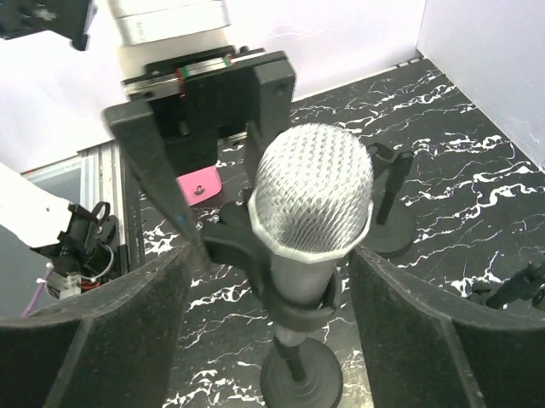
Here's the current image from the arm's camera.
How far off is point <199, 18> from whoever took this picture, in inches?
4.8 in
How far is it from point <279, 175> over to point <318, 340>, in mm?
421 mm
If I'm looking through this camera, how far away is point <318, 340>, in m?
0.478 m
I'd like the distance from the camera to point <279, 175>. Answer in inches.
4.5 in
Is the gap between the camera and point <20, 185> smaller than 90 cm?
Yes
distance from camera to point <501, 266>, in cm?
49.7 cm
